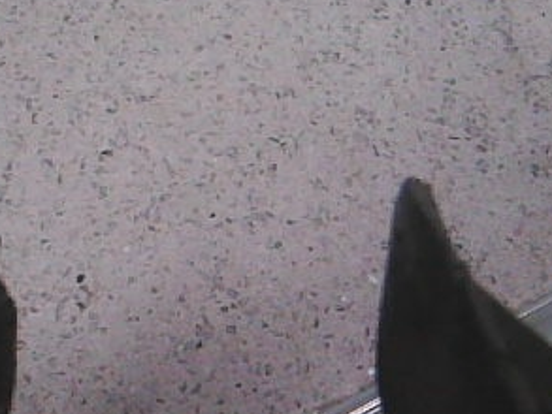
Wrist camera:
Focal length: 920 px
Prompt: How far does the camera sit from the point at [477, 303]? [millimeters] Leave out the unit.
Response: 100

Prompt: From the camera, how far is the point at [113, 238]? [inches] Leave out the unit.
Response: 11.1

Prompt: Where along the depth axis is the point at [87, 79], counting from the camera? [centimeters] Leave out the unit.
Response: 30.0

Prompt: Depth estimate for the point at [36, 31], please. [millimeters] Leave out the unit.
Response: 304

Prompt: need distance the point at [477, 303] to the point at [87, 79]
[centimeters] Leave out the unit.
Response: 22.3

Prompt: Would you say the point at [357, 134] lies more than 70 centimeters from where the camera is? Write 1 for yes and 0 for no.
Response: 0

